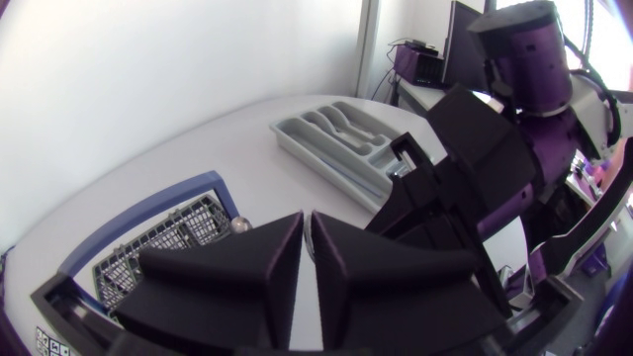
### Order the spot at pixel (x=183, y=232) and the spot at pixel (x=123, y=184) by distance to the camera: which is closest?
The spot at pixel (x=183, y=232).

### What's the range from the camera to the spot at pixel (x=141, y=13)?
14.0 in.

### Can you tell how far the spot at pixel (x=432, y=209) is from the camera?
4.7 in.

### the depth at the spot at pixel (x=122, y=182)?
17.4 in.

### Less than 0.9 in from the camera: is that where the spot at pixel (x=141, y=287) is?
No.

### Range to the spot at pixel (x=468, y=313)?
1.1 in.

